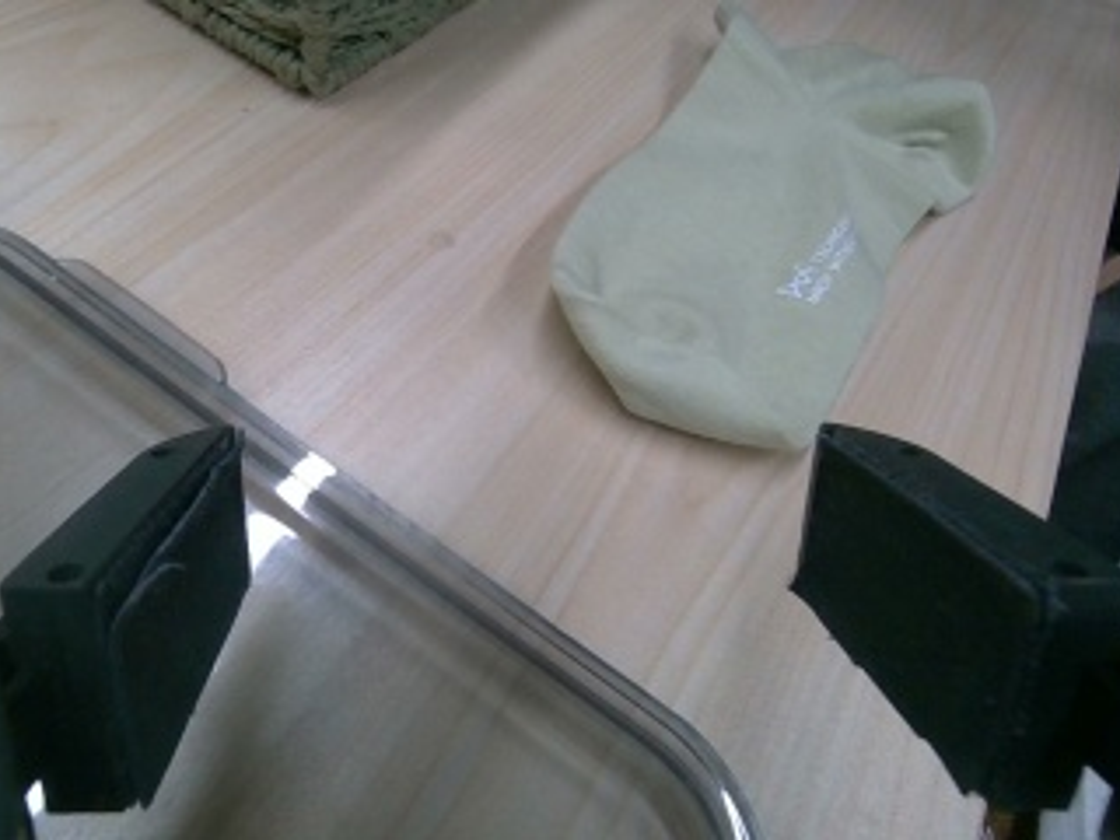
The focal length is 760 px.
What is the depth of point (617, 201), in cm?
19.7
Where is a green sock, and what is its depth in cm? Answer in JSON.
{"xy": [764, 264], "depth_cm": 19.8}
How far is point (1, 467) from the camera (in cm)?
13.1
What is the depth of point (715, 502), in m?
0.158
